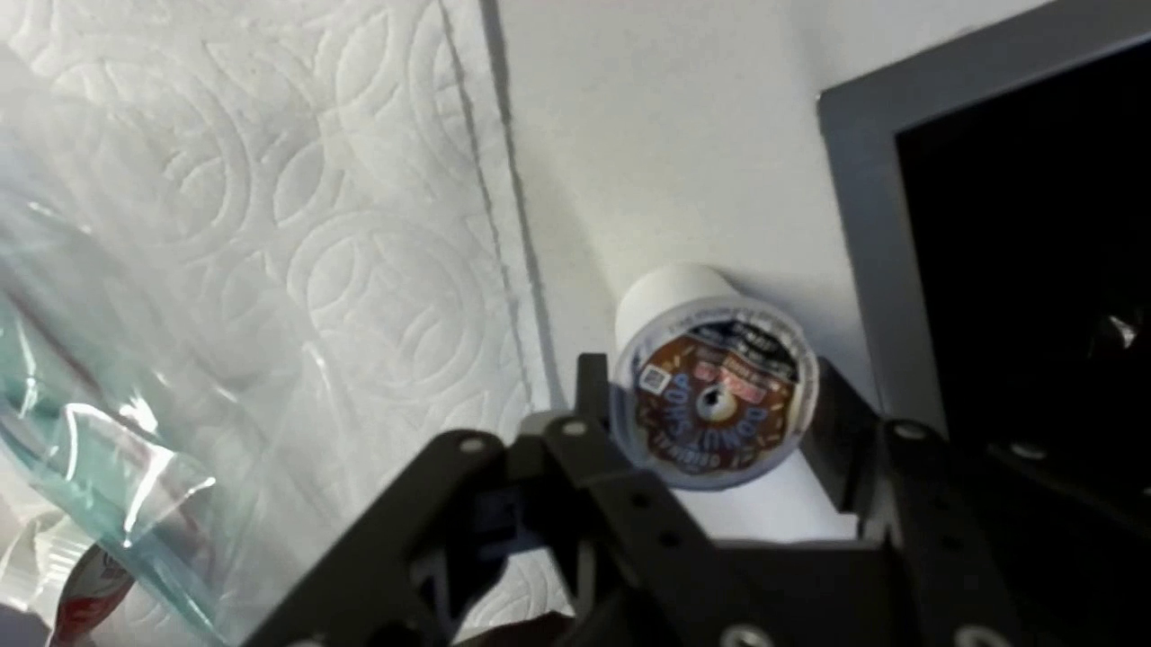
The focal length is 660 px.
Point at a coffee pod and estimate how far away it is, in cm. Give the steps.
Pixel: (717, 365)
Edge pixels: (612, 371), (818, 385)
Size in pixels = √((818 − 612)² + (385 − 371)²) = 206 px
True size ≈ 4.7 cm
Depth = focal length × true size / size in pixels = 660 × 4.7 / 206 = 15.1 cm
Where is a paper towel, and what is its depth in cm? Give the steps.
Pixel: (313, 104)
Edge pixels: (189, 266), (487, 52)
Size in pixels = √((487 − 189)² + (266 − 52)²) = 367 px
True size ≈ 10.2 cm
Depth = focal length × true size / size in pixels = 660 × 10.2 / 367 = 18.3 cm
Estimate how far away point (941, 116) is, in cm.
17.2
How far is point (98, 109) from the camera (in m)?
0.166
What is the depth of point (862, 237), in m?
0.186
